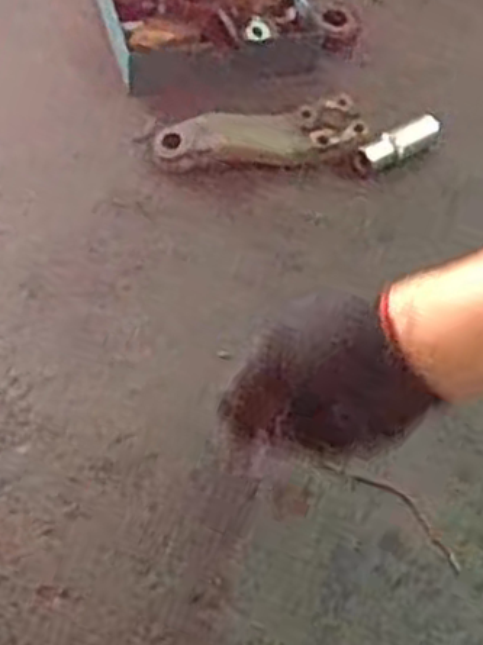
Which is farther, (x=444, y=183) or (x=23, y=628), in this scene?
(x=444, y=183)

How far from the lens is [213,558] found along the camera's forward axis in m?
0.67

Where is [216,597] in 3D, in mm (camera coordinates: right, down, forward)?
(-16, 179, 654)

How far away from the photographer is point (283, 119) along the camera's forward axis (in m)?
0.87

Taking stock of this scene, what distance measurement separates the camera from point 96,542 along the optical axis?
665mm

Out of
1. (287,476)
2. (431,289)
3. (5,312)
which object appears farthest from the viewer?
(5,312)

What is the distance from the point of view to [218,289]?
0.80 metres

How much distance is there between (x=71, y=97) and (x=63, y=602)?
18.37 inches

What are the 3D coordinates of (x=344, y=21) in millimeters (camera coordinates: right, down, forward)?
(99, -291, 974)

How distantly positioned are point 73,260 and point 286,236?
175 mm

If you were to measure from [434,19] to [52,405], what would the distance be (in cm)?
56.2

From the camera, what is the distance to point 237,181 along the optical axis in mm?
846

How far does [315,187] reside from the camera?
33.55 inches

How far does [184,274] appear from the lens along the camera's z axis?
2.634 ft

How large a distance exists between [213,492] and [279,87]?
1.383 feet

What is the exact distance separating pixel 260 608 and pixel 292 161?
38.3cm

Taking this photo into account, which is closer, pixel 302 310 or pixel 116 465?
pixel 116 465

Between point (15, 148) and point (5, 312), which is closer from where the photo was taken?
point (5, 312)

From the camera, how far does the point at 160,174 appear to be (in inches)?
33.13

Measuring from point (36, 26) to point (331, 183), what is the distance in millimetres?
339

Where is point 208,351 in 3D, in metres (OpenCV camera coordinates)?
(-0.025, 0.022, 0.763)

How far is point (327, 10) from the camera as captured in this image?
3.193 ft

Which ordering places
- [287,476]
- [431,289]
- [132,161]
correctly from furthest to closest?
[132,161]
[287,476]
[431,289]
